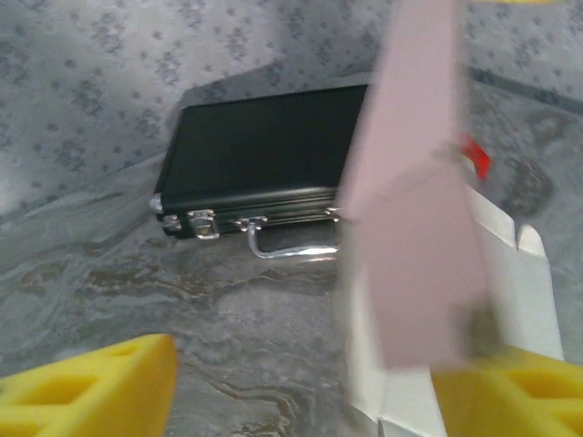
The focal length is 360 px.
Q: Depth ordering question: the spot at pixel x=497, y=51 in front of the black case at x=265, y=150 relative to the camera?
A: No.
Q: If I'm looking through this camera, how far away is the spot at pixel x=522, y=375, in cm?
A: I'd estimate 6.9 cm.
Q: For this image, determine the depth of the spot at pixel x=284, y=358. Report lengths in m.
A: 0.301 m.
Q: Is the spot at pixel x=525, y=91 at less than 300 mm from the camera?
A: No.
